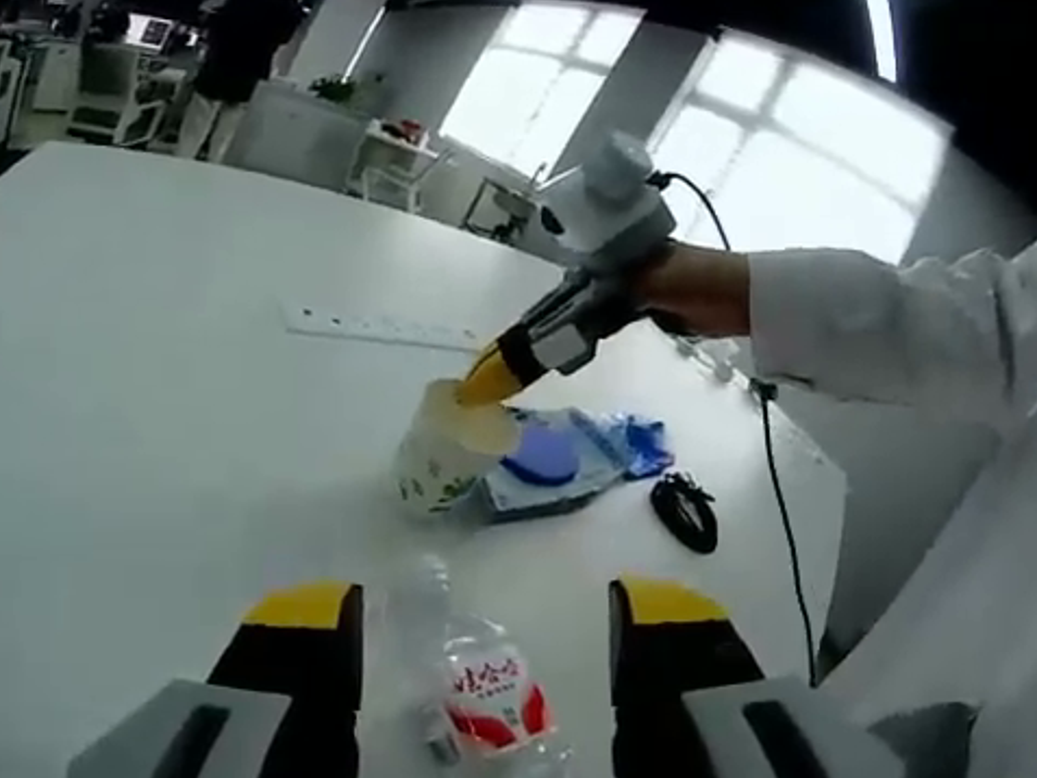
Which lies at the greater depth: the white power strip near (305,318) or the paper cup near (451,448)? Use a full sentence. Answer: For the white power strip near (305,318) versus the paper cup near (451,448), the deeper object is the white power strip.
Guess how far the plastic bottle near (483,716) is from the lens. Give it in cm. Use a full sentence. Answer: The plastic bottle near (483,716) lies at roughly 15.4 cm from the camera.
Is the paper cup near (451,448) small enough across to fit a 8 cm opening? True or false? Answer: true
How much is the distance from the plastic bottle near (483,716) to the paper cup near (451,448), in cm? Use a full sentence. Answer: The straight-line distance between the plastic bottle near (483,716) and the paper cup near (451,448) is 15.3 cm.
